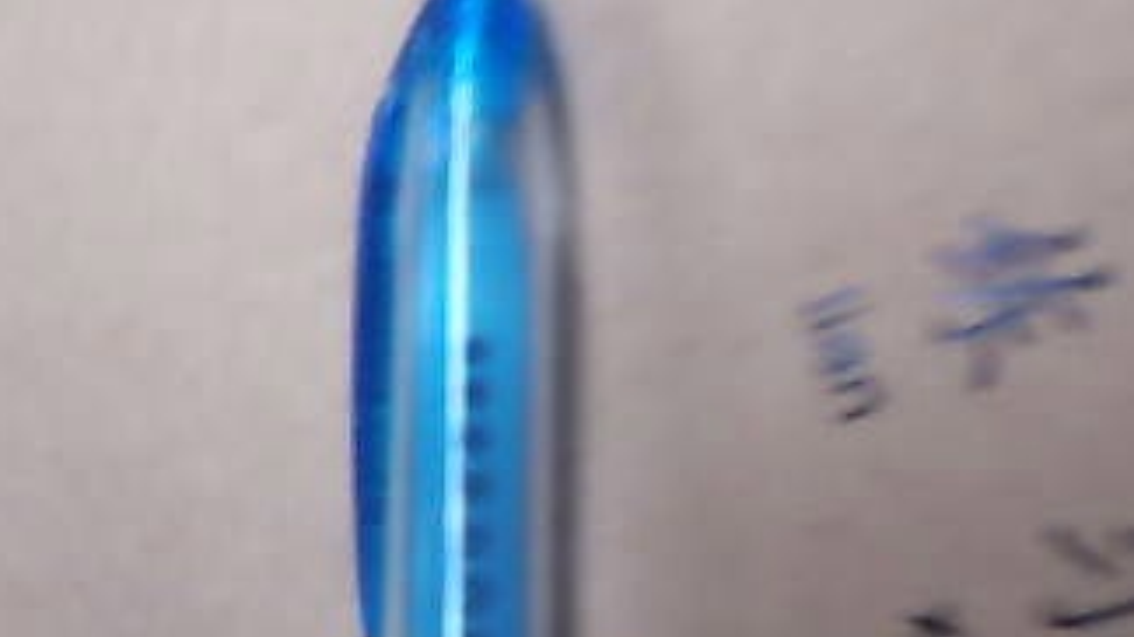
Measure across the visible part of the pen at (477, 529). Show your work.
True span ≈ 1.6 cm
Edges: (357, 526), (553, 531)
Apparent span = √((553 - 357)² + (531 - 526)²) = 196 px
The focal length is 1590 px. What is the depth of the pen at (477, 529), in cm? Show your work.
Depth = focal length · true span / apparent span = 1590 · 1.6 / 196 = 13.0 cm
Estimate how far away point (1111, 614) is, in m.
0.117
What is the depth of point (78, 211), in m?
0.140
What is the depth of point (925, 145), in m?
0.123
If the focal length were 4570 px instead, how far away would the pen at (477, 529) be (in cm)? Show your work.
Depth = focal length · true span / apparent span = 4570 · 1.6 / 196 = 37.3 cm
